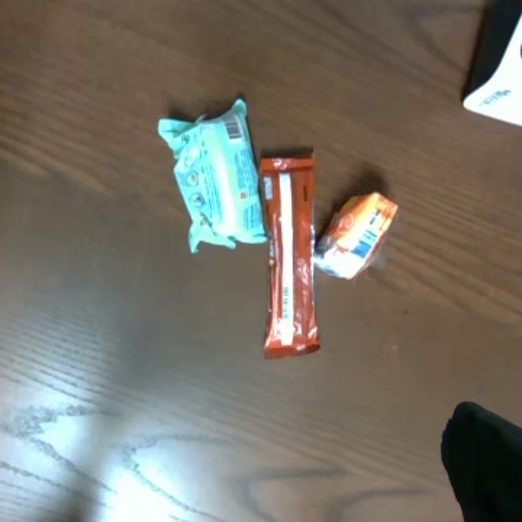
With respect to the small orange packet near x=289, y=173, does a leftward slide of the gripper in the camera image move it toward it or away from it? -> Away from it.
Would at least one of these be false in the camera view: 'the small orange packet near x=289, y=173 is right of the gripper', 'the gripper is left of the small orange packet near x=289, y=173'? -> No.
